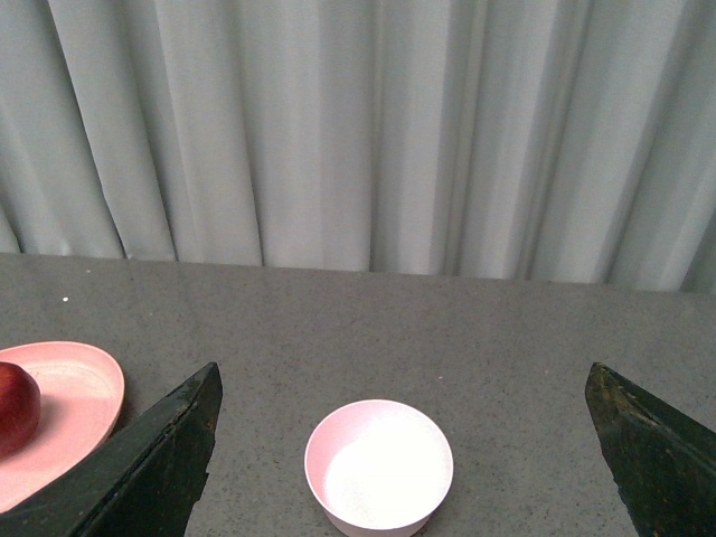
### please estimate depth for the spot at (247, 56)
No need to be exact.
around 58 centimetres

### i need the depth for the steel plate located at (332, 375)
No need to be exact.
I don't see any steel plate in this image.

### How far into the scene is the bowl located at (378, 467), counting from the camera? No need to be exact.
around 41 centimetres

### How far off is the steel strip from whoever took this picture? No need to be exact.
I can't spot any steel strip.

### Find the apple and give the pixel.
(17, 406)

### Based on this photo, what's the distance between the spot at (350, 518) and the spot at (693, 509)? No need to be exact.
around 34 centimetres

